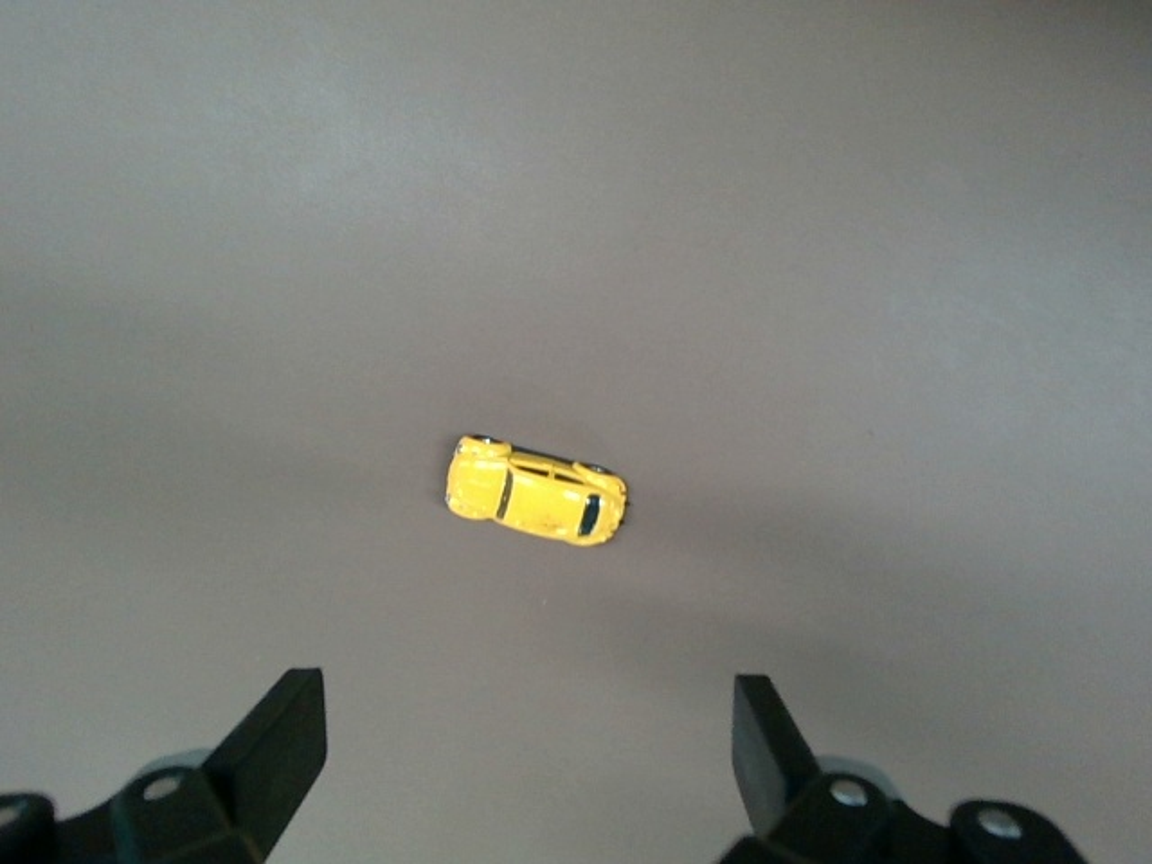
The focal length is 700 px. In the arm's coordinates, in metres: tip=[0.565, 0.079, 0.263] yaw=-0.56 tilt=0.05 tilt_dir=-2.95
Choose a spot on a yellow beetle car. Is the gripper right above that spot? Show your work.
Yellow beetle car: at (537, 494)
Spot straight below the gripper: (571, 477)
Offset right in the image ≈ -0.020 m
Offset up in the image ≈ -0.008 m
Image right, in the arm's axes = (cos(yaw), sin(yaw)) = (cos(-0.56), sin(-0.56)) = (0.847, -0.531)
Image up, in the arm's axes = (-sin(yaw), cos(yaw)) = (0.531, 0.847)
Move = offset right × image right + offset up × image up = -0.020 × (0.847, -0.531) + (-0.008) × (0.531, 0.847) = (-0.021, 0.004) m
Goal = tip + move = (0.565, 0.079) + (-0.021, 0.004) = (0.544, 0.083) m
Distance to move = √((-0.021)² + 0.004²) = 0.021 m
Lined up (within 0.02 m)? 0.021 ≥ 0.02, so no
